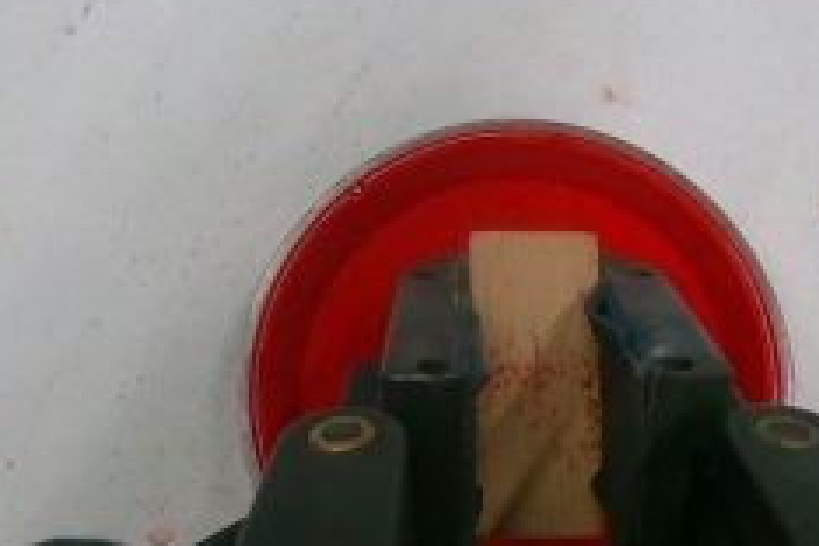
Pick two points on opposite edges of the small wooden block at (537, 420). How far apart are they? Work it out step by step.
Physical span: about 3.9 cm
Edges: (533, 231), (540, 535)
Span in the image = sqrt((540 - 533)^2 + (535 - 231)^2) = 304 px
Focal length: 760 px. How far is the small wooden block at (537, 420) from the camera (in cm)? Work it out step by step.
Depth = focal length * physical span / span in the image = 760 * 3.9 / 304 = 9.8 cm
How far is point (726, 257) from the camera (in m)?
0.108
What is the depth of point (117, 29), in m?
0.127
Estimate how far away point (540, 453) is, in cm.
9.7
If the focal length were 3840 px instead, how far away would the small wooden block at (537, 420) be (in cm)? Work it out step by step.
Depth = focal length * physical span / span in the image = 3840 * 3.9 / 304 = 49.3 cm
